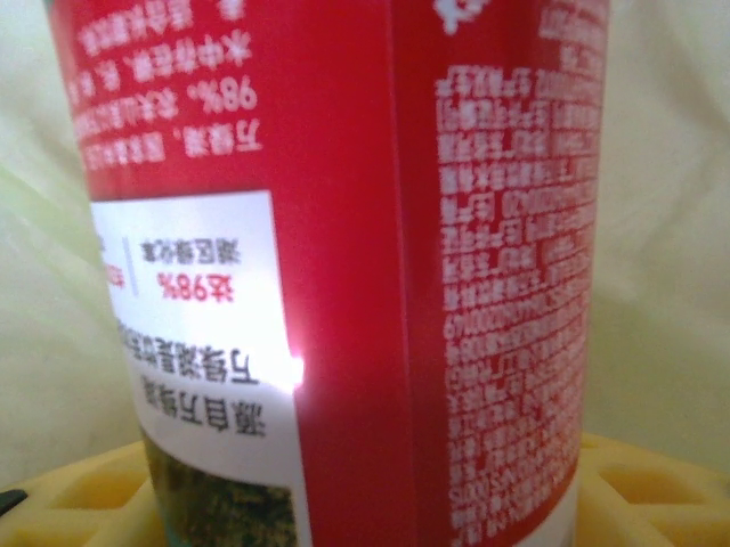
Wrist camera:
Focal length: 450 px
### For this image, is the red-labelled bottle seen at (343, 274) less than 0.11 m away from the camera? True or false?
true

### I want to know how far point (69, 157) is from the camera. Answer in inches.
Approximately 13.0 in.

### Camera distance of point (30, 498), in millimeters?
Roughly 62 mm.

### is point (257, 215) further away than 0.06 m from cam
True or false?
false

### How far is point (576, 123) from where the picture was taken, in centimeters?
Approximately 5.4 cm.

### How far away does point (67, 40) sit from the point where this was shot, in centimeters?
Point (67, 40) sits about 4.9 cm away.

